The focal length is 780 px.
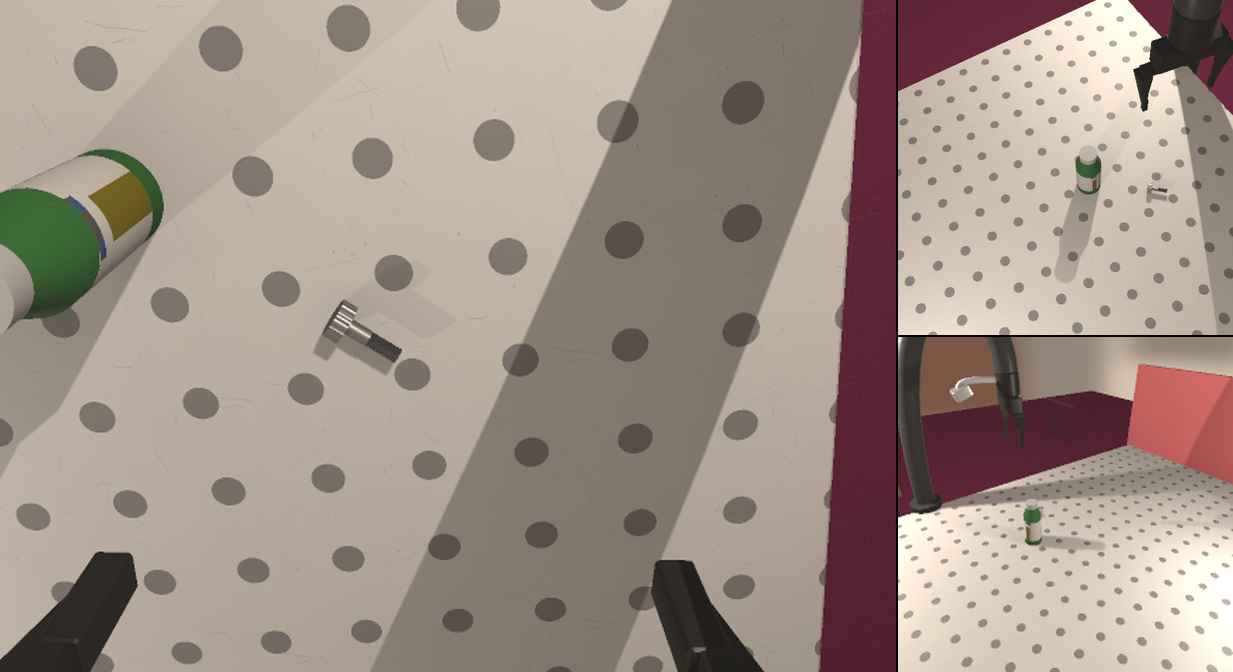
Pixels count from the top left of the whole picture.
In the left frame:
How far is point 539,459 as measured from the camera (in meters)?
0.402

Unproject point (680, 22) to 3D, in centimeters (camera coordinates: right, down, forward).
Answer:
(9.5, -12.7, 31.7)

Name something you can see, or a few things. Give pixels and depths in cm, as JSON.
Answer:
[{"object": "bottle", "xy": [39, 245], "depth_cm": 25.3}, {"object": "bolt", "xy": [357, 331], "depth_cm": 35.7}]

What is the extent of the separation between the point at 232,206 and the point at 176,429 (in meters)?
0.121

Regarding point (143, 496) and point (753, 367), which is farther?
point (143, 496)

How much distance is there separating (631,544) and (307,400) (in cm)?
19.2

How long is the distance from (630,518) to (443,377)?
0.132 metres

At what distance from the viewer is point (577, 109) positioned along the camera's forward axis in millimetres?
331

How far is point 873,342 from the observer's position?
1.281 meters

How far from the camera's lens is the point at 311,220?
349 millimetres

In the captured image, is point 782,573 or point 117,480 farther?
point 782,573

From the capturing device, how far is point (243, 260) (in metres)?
0.356

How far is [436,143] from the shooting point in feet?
1.102

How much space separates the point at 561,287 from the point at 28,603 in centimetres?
34.3

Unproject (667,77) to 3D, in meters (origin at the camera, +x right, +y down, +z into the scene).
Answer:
(0.091, -0.108, 0.326)

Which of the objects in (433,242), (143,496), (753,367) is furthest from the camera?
(143,496)

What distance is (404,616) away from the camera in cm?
44.4

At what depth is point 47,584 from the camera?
432mm
